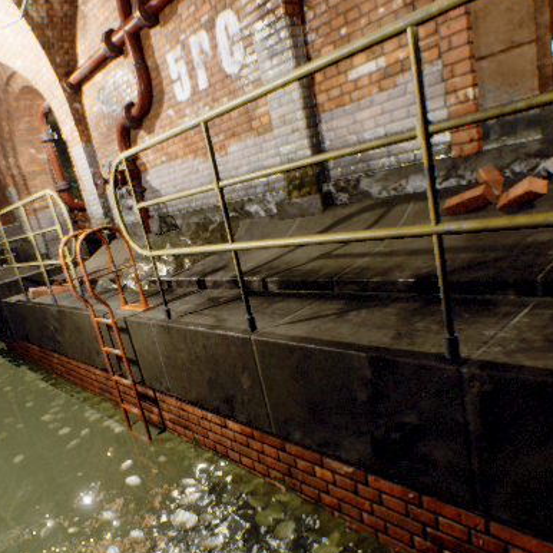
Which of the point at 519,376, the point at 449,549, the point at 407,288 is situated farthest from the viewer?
the point at 407,288

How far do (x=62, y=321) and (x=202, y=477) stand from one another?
105 inches

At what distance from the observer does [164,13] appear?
5878 mm

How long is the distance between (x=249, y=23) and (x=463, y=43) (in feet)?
7.01

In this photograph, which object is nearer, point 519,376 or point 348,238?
point 519,376

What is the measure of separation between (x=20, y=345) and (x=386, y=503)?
23.8ft

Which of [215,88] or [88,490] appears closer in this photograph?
[215,88]

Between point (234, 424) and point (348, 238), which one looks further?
point (234, 424)

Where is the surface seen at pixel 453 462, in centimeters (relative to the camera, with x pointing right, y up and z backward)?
(76, -82, -209)

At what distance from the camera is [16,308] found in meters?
6.73

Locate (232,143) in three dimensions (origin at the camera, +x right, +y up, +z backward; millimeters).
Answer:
(-579, 1608, -5738)

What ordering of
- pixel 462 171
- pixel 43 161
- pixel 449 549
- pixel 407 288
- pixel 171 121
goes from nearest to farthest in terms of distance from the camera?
pixel 449 549 < pixel 407 288 < pixel 462 171 < pixel 171 121 < pixel 43 161

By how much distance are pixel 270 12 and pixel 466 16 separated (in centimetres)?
183

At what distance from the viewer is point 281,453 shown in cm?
307

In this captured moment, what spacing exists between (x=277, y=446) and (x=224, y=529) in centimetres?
161

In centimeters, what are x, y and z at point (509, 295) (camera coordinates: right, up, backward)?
(120, -12, -261)

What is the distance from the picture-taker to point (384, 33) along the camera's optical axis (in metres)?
1.82

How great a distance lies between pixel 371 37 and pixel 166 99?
5.10 m

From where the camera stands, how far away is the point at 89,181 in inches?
325

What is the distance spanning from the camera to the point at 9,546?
27.1 ft

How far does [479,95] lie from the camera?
3.75m

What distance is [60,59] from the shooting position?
7.50 meters

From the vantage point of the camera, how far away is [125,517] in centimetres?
629
